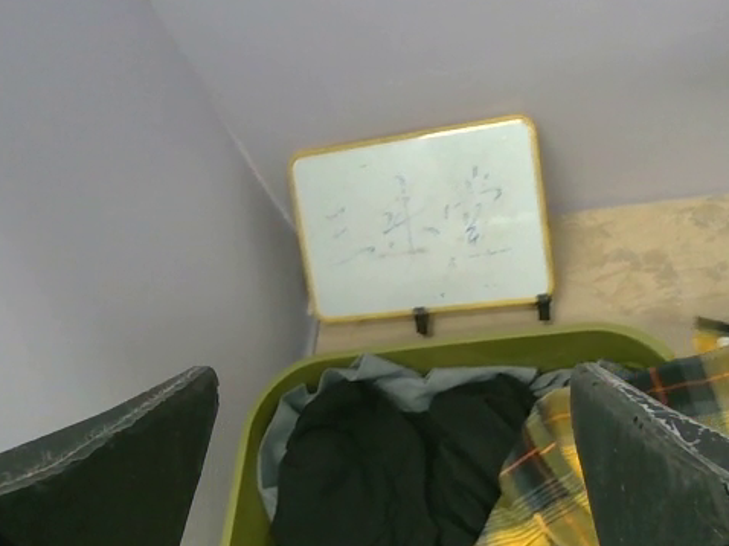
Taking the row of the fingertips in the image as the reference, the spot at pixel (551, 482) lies below it.
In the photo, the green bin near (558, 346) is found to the right of the gripper.
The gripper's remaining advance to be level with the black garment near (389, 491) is 12.1 cm.
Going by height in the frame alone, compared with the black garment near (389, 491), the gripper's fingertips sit higher.
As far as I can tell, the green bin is 51.8 cm from the camera.
